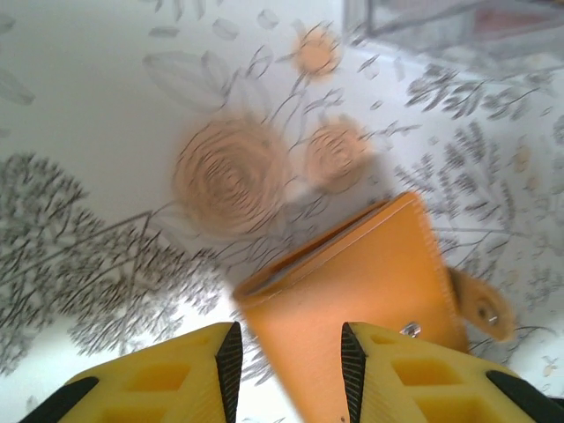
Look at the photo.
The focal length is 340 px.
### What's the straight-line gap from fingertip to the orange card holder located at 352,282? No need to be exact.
About 4cm.

